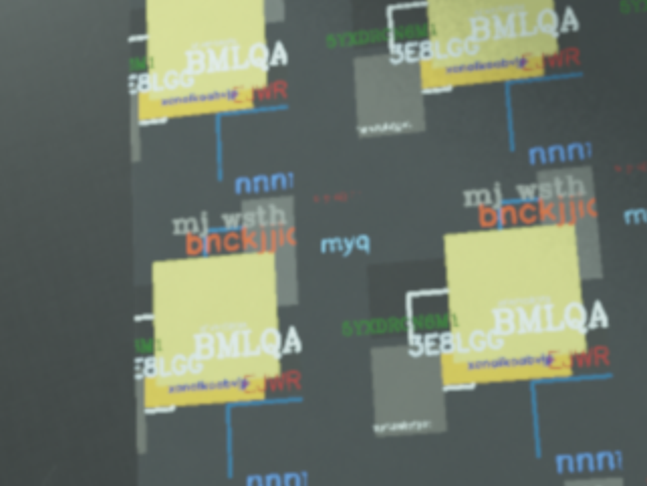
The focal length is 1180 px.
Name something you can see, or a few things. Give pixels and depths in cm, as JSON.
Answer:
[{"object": "box", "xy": [535, 224], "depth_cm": 29.7}]

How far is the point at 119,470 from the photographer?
37.8 cm

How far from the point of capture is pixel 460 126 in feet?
1.004

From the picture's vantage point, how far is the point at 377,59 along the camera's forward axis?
0.314 meters

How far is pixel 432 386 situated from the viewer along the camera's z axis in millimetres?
295

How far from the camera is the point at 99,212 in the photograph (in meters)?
0.396

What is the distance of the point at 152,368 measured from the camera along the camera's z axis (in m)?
0.311

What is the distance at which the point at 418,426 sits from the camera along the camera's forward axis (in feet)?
0.962
